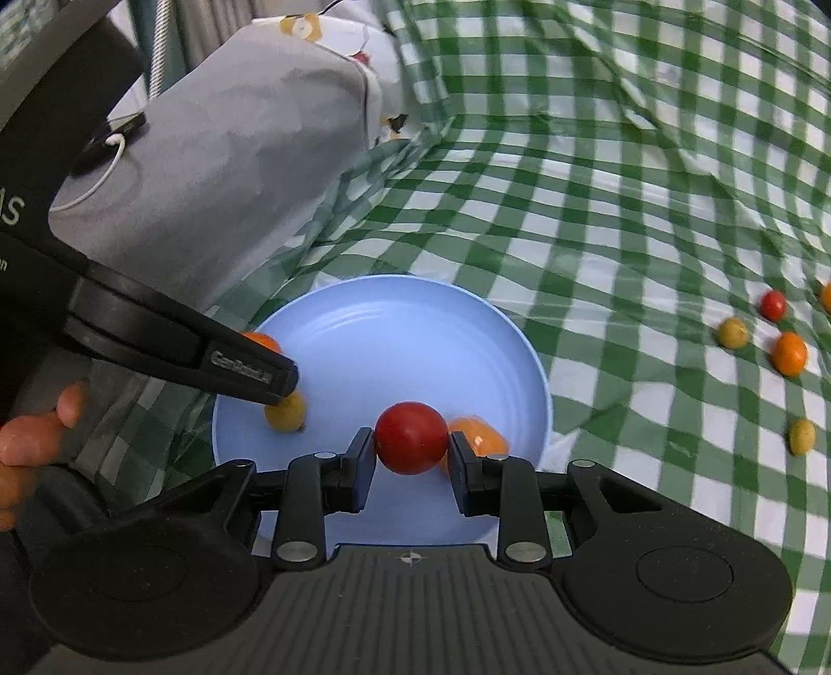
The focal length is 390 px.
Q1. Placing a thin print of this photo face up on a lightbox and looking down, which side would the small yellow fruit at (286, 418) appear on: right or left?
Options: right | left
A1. left

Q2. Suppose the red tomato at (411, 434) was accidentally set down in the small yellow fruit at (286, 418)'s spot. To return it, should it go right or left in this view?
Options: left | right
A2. right

